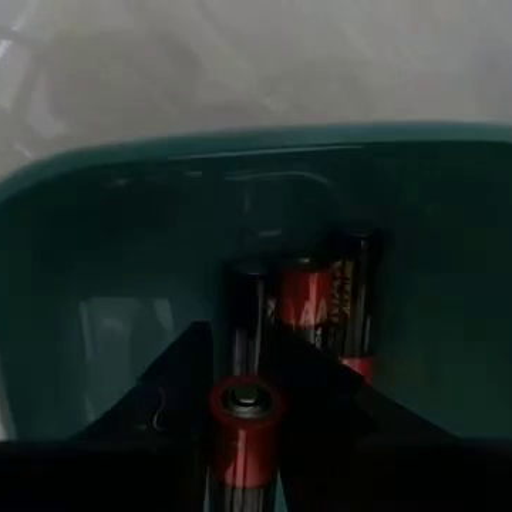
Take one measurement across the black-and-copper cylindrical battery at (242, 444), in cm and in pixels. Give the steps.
Actual size ≈ 1.0 cm
Opposite edges: (215, 444), (276, 444)
Apparent size = 276 − 215 = 61 px
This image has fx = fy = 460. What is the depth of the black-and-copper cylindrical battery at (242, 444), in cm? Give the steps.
Distance = focal length × actual size / apparent size = 460 × 1.0 / 61 = 7.5 cm
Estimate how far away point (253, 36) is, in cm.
11.2
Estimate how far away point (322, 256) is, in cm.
11.9
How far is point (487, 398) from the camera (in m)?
0.090
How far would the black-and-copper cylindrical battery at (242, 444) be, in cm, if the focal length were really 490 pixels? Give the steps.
Distance = focal length × actual size / apparent size = 490 × 1.0 / 61 = 8.0 cm
